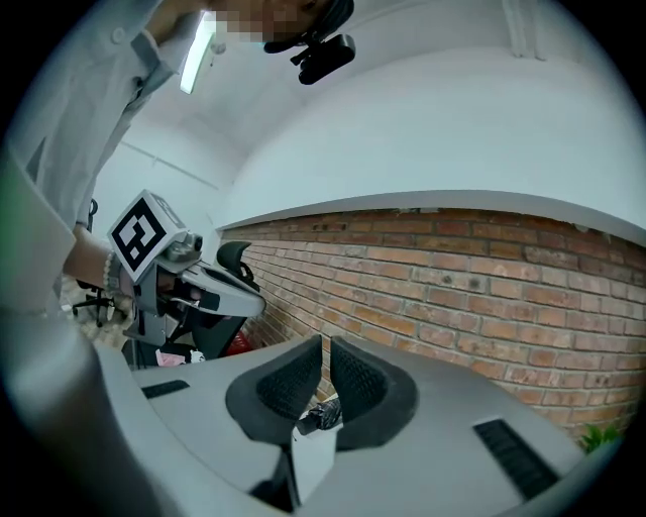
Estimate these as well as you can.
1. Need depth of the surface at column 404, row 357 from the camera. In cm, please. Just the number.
6.8
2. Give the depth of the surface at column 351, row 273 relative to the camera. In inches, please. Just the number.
25.9
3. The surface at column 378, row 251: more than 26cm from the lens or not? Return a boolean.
True
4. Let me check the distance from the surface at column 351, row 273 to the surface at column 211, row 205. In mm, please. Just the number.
2924
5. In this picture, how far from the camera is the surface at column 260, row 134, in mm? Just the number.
1983
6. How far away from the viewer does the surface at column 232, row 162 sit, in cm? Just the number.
238.0
